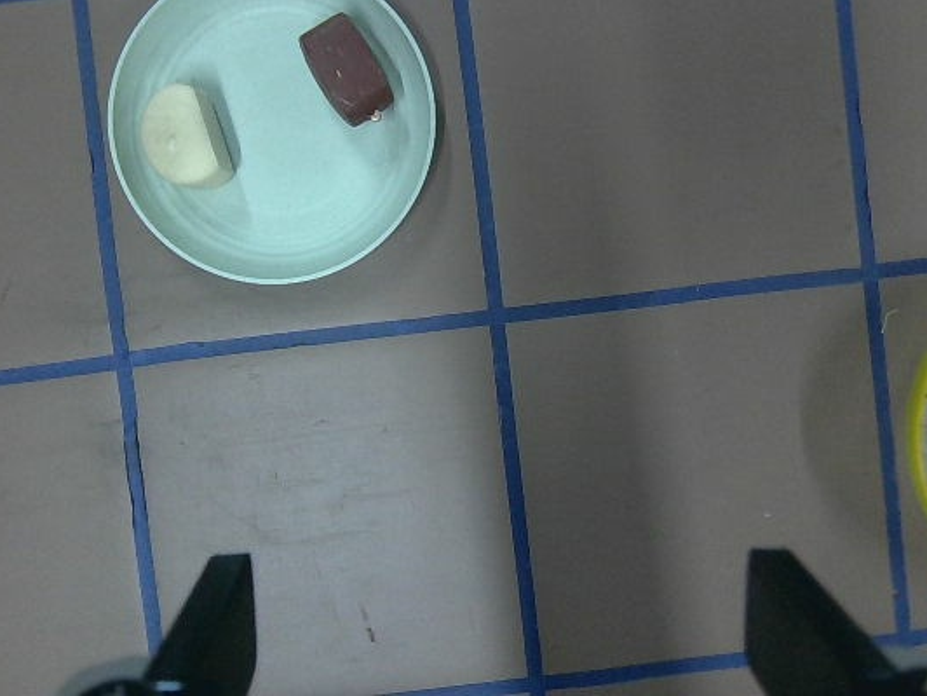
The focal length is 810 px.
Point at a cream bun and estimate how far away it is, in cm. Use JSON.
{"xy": [189, 135], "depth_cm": 47.8}
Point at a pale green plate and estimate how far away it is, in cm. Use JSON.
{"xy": [290, 225], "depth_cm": 51.4}
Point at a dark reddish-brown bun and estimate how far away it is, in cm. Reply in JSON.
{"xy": [347, 65], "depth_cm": 47.1}
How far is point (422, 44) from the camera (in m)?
0.516
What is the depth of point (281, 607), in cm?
52.0
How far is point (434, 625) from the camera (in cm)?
52.1
